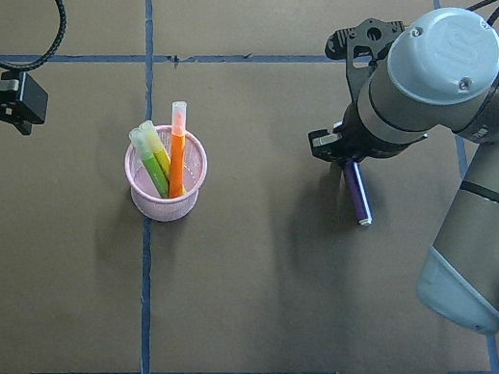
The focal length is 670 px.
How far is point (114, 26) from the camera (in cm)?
91.4
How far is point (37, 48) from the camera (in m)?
0.90
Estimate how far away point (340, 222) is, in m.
0.82
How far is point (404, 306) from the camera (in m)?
0.79
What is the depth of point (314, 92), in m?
0.89
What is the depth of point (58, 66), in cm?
89.4
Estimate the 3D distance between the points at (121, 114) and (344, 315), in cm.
36.5
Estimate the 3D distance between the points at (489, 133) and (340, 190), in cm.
29.7
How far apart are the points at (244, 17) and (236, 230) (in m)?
0.30
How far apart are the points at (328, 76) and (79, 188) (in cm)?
35.7
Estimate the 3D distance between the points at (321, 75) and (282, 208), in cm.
19.3
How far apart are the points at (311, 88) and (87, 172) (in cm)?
31.4
